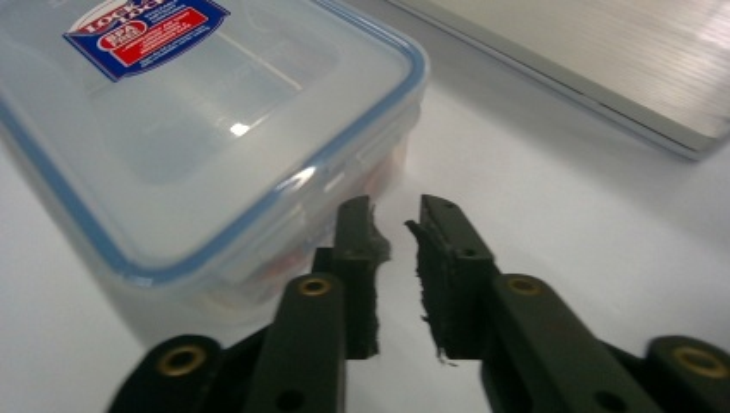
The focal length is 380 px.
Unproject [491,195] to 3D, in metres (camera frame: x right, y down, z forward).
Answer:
(0.062, -0.005, 0.183)

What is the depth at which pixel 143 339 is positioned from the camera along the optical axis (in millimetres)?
156

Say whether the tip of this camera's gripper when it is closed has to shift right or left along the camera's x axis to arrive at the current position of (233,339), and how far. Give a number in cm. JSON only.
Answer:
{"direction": "left", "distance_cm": 6.2}

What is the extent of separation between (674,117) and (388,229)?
0.151m

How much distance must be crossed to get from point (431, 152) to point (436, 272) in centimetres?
12.3

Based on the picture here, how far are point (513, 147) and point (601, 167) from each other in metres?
0.044

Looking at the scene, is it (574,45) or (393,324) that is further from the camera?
(574,45)

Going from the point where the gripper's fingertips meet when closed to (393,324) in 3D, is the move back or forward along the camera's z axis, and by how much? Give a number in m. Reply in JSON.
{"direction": "forward", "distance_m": 0.043}

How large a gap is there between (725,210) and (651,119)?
5.4cm

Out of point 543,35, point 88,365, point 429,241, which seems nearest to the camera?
point 429,241

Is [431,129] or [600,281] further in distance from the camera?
[431,129]

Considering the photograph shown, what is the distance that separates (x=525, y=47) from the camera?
21.2 cm

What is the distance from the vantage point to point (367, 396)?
0.466 ft

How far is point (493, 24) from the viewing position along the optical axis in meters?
0.224

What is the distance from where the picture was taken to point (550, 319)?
6.1 centimetres

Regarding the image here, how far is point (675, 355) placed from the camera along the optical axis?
5.6cm

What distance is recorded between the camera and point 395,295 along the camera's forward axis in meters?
0.161

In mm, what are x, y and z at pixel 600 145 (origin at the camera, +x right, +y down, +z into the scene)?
(124, -32, 195)

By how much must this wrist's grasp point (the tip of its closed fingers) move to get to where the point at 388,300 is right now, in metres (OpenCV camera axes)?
(0.001, 0.034, 0.048)

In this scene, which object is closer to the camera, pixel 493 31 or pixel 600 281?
pixel 600 281

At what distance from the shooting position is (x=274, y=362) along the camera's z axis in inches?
2.05

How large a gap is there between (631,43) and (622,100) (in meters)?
0.045

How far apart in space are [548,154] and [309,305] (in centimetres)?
17.2

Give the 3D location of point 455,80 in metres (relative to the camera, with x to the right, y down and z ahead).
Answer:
(0.054, -0.075, 0.223)

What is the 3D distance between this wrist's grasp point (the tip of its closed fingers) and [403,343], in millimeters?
63

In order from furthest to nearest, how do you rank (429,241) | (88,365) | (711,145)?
(711,145) > (88,365) > (429,241)

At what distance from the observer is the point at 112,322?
0.160m
